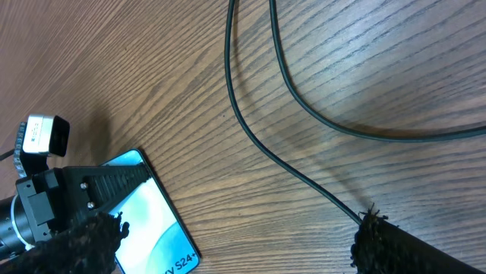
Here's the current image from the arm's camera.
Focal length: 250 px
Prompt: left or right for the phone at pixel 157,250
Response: Left.

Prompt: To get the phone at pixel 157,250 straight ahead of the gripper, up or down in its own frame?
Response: Down.

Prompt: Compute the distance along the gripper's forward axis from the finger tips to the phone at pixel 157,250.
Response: Approx. 146 mm.

